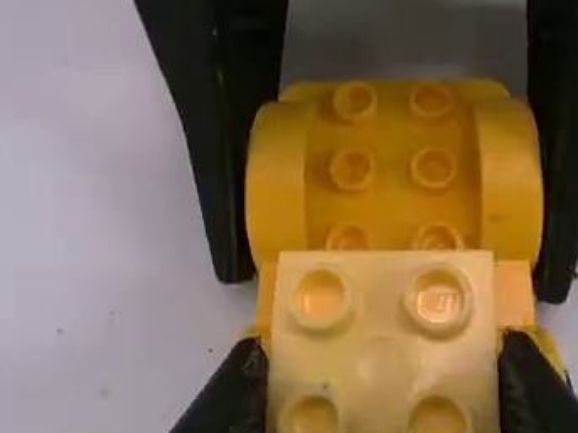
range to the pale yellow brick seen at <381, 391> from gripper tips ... 1 cm
